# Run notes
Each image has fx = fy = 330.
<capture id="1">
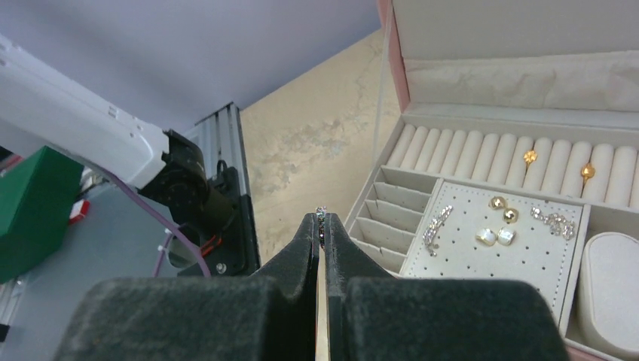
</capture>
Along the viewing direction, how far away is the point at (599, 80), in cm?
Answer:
I'd say 24.4 centimetres.
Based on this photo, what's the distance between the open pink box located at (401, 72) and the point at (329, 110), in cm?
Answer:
That's roughly 22.1 centimetres.
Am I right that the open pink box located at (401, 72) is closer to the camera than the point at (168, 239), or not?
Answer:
yes
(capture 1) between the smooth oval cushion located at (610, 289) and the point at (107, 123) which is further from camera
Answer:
The farther one is the point at (107, 123).
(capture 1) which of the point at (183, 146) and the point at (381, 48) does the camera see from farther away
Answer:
The point at (381, 48) is deeper.
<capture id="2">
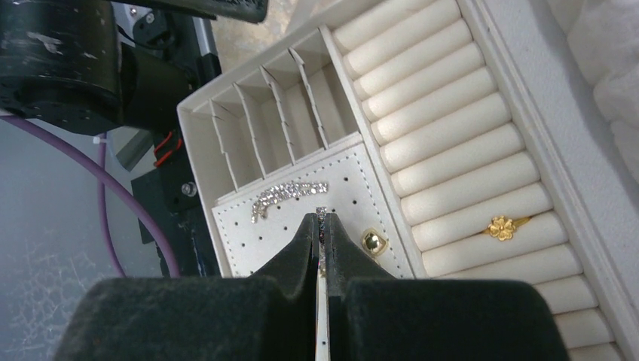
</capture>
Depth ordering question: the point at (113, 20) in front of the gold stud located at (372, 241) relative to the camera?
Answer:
no
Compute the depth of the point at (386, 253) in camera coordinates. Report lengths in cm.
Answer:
Close to 15.5 centimetres.
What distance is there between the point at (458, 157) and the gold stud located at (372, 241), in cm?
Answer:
Around 5.6 centimetres, point to point.
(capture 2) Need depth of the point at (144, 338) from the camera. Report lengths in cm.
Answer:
About 3.0 centimetres from the camera.
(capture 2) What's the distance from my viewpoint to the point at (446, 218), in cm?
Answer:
That's 15.1 centimetres.
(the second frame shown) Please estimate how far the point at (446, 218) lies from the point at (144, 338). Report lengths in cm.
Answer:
Close to 14.1 centimetres.
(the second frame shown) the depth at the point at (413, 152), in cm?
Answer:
Around 15.7 centimetres.
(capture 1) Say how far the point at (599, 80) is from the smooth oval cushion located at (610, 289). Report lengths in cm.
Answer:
Roughly 15.5 centimetres.
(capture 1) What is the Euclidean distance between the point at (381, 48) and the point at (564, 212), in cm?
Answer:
I'd say 43.1 centimetres.
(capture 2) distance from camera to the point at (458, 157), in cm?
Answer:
Somewhere near 14.9 centimetres.
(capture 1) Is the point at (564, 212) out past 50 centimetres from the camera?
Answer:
no
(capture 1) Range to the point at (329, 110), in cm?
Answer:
53.9 centimetres, roughly.
